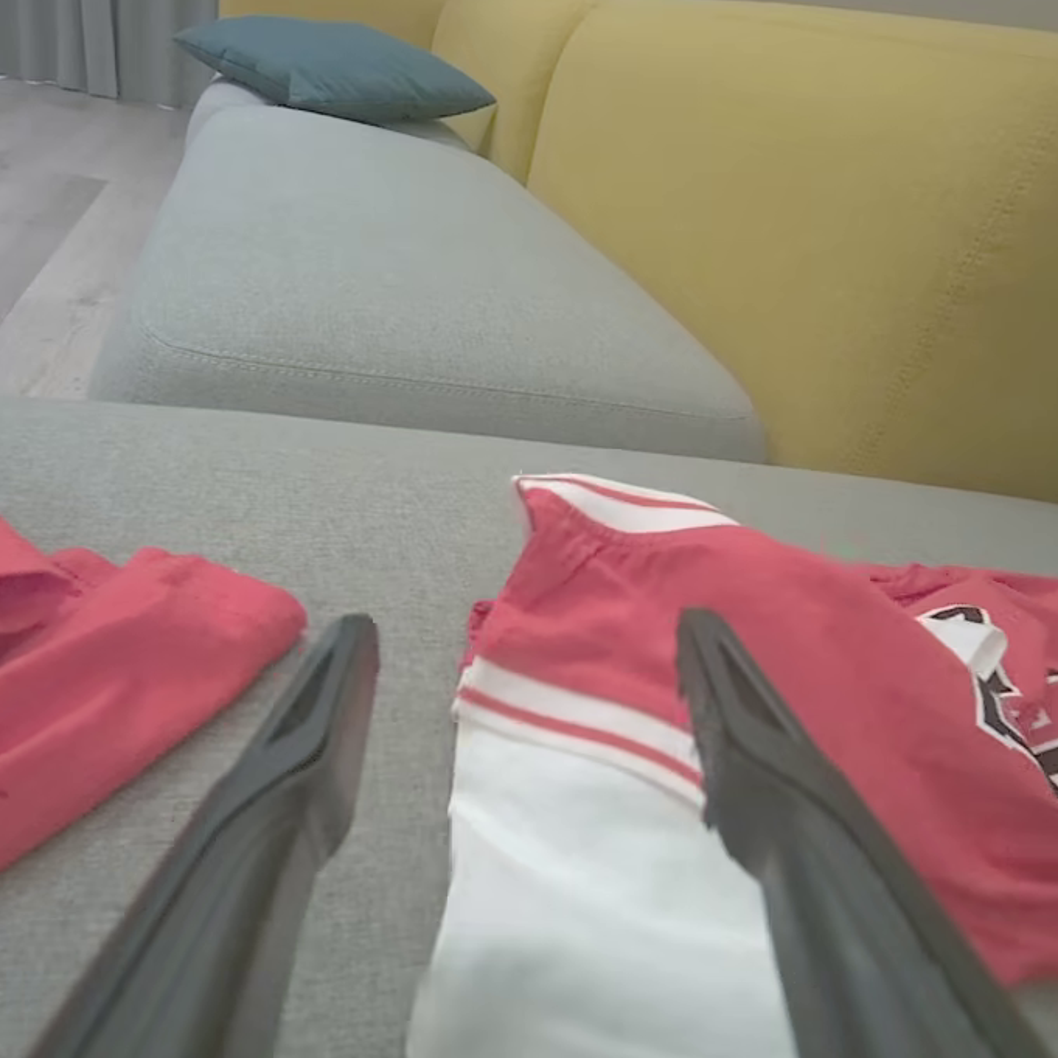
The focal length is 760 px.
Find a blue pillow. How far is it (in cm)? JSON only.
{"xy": [325, 67], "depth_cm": 138.8}
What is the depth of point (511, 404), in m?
0.591
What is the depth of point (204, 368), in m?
0.519
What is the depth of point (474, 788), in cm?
21.2
